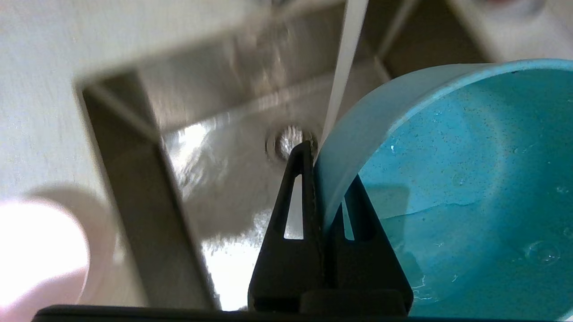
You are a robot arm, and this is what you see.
Looking at this photo, what's the depth of the wet bowl at 470,179?
Answer: 154 mm
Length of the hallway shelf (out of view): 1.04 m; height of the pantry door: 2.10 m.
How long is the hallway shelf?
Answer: The hallway shelf is 1.04 m long.
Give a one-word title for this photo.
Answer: Dishwashing
What depth would a depth sensor at the camera report for the pale pinkish bowl at 40,255?
Answer: 300 mm
Find the depth of the surface at 421,229.
Answer: 159 mm
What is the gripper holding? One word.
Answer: Bowl
The surface at 465,180 from the pale pinkish bowl at 40,255, distance?
Answer: 390 mm
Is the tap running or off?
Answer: The tap appears to be running, with a stream falling into the sink.
